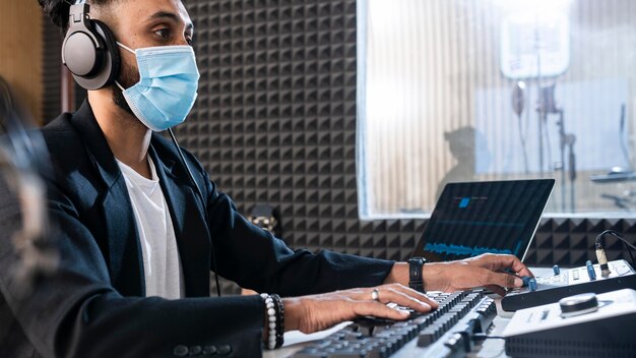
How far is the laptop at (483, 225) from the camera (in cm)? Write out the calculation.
Edge pixels: (411, 256), (555, 180)
Actual span ≈ 33.6 cm
Span in the image = √((555 − 411)² + (256 − 180)²) = 163 px
Focal length ≈ 670 px
Distance = focal length × actual span / span in the image = 670 × 33.6 / 163 = 138.1 cm
